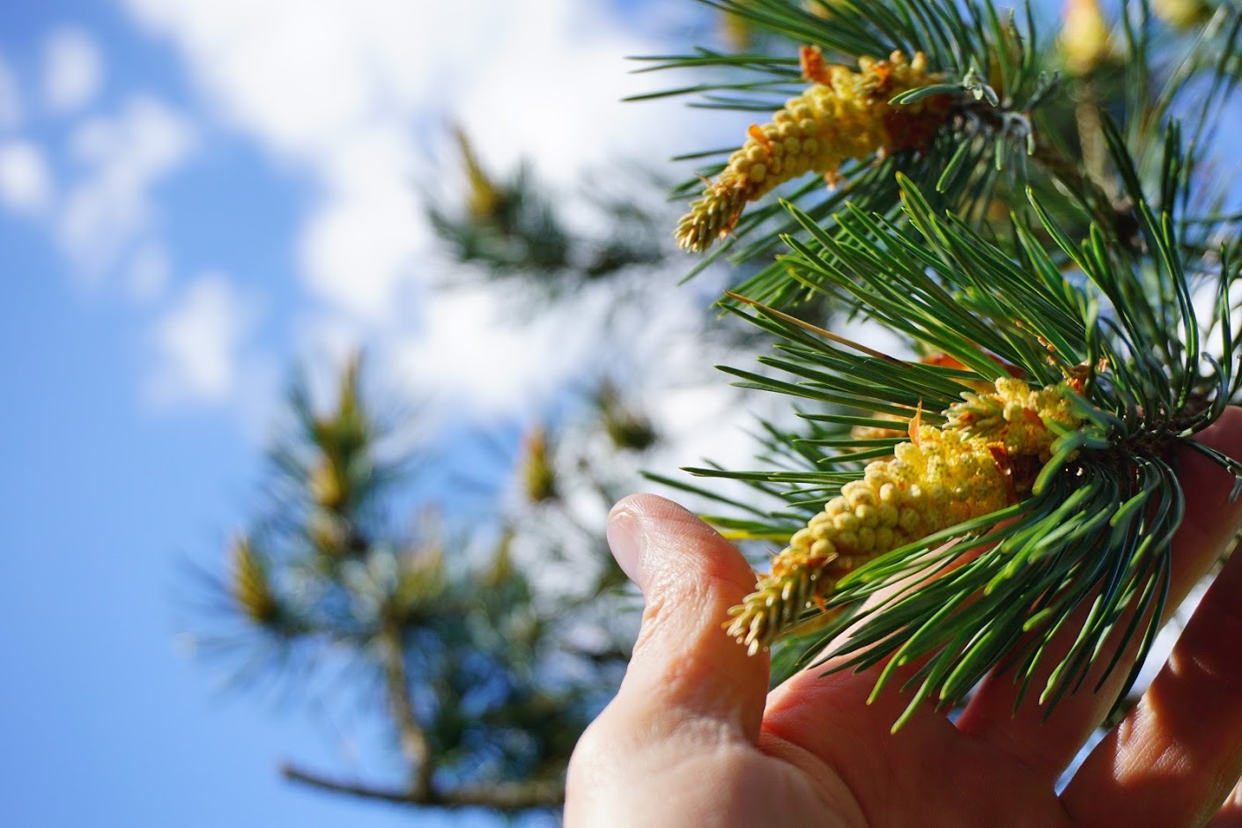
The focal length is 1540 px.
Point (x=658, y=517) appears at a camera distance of 0.295 metres.
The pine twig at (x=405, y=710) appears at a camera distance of 0.789 metres.
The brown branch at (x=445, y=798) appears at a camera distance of 0.686 metres.
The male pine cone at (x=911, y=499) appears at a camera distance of 0.241 metres.
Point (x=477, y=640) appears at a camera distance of 0.844 metres.
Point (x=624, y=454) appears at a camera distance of 0.828 metres.
